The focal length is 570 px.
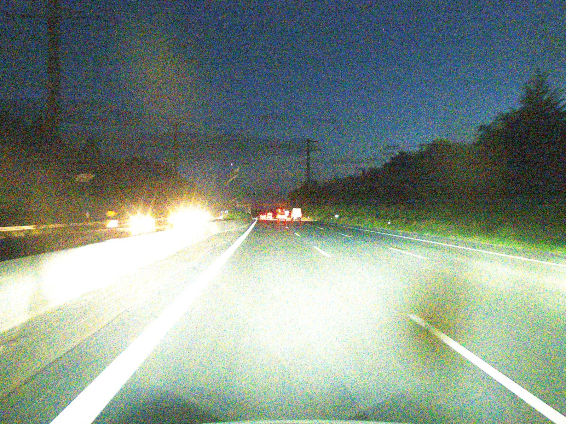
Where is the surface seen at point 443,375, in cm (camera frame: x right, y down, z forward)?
(157, 152, 559)

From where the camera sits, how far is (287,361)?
5893 mm

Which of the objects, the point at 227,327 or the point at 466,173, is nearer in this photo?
the point at 227,327

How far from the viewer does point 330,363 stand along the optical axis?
5839 mm

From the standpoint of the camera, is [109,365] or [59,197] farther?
[59,197]

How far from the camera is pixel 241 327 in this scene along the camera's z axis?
7.58 meters

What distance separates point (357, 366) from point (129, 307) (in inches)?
181

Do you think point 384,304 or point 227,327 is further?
point 384,304

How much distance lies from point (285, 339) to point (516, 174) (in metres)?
38.4

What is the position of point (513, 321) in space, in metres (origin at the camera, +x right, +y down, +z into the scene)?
(3.32, 1.51, 8.25)

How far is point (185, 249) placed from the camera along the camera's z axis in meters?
22.6

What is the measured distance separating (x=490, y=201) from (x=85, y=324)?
38954 millimetres

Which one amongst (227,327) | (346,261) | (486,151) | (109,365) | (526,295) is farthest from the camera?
(486,151)

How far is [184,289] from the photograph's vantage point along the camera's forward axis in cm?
1119

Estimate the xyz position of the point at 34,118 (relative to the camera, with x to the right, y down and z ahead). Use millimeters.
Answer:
(-33561, -12055, 77168)

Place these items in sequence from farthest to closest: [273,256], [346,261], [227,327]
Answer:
[273,256]
[346,261]
[227,327]

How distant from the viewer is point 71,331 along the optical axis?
23.7 ft

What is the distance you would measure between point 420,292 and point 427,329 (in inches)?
142

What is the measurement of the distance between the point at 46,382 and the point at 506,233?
29.4 m

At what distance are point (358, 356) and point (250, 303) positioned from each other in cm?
377

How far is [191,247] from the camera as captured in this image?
2410 cm

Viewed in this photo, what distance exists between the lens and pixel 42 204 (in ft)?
205

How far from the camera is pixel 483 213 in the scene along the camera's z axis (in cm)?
4164
